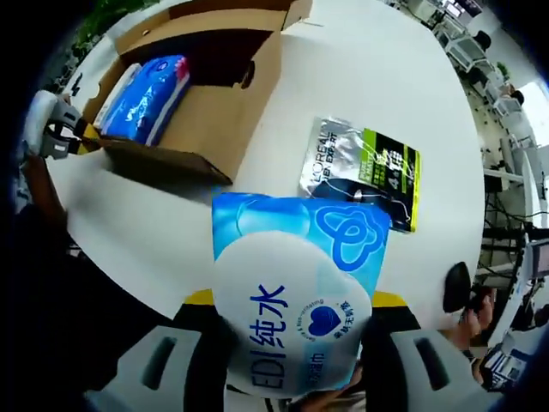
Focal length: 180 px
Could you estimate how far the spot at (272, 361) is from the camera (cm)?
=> 6.7 centimetres from the camera.
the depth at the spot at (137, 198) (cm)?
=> About 18.7 centimetres from the camera.
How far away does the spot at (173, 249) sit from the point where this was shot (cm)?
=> The camera is 18.6 centimetres from the spot at (173, 249).
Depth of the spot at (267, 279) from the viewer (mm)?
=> About 67 millimetres from the camera.
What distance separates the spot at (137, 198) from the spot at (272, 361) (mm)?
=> Roughly 249 millimetres.
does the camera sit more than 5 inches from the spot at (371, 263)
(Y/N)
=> N.
